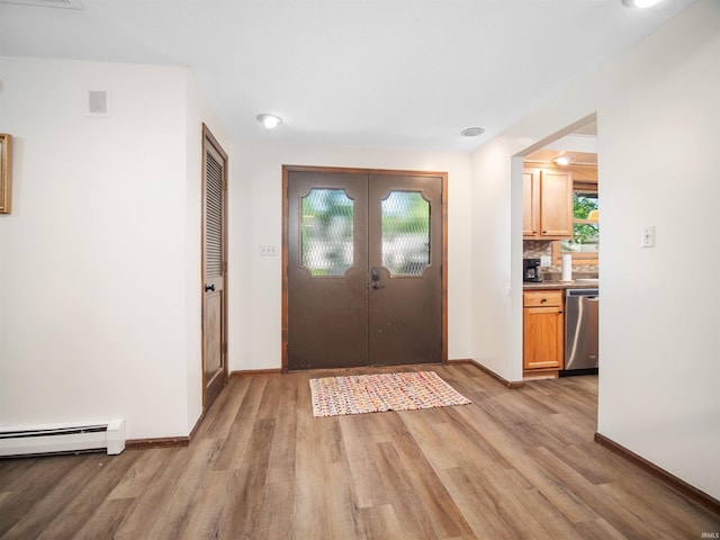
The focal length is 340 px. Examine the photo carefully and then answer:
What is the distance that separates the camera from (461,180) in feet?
12.5

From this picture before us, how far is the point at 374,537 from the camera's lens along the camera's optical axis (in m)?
1.39

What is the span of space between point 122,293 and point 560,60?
3.00 meters

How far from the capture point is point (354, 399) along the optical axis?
9.16ft

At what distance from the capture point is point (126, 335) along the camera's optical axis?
2.06 meters

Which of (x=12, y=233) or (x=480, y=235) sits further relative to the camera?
(x=480, y=235)

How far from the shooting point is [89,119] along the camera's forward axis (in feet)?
6.63

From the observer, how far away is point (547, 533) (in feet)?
4.60

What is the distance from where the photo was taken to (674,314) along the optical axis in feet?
5.55

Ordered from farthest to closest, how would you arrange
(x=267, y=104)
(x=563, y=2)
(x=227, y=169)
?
(x=227, y=169) > (x=267, y=104) > (x=563, y=2)

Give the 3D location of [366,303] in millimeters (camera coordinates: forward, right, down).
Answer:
(3629, 67, 357)

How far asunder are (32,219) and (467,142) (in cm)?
351

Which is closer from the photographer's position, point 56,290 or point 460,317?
point 56,290

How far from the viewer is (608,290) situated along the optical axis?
2080 mm

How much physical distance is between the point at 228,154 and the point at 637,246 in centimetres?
337

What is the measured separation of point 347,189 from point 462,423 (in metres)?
2.44

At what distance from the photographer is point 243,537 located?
1391 millimetres

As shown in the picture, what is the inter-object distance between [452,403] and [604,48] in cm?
255

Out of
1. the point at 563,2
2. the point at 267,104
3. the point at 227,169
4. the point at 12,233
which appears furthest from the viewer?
the point at 227,169

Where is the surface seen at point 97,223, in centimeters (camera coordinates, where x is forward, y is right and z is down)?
(202, -158, -28)

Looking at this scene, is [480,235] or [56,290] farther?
[480,235]

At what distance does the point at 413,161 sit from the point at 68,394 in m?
3.48

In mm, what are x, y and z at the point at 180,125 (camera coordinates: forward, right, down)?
(2082, -1108, -893)
